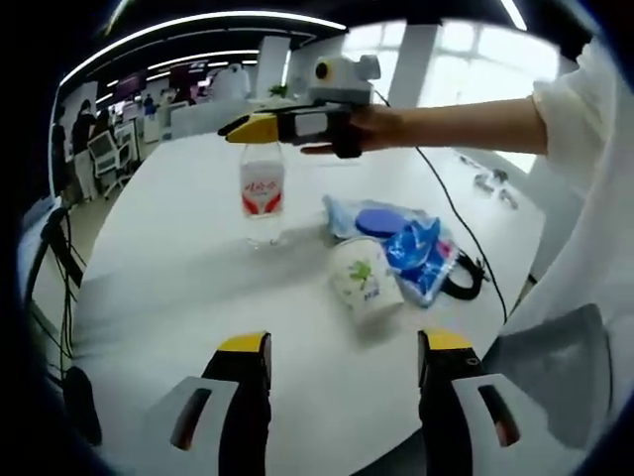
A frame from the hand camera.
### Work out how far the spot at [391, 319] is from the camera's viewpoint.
around 23.4 centimeters

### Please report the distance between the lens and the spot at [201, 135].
around 74.6 centimeters

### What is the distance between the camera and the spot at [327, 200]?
around 36.3 centimeters

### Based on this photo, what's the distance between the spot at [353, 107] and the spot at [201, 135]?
around 92.1 centimeters

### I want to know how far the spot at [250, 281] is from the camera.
around 24.1 centimeters

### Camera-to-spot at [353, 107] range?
around 21.0 centimeters

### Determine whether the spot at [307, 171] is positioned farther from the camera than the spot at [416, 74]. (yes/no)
no

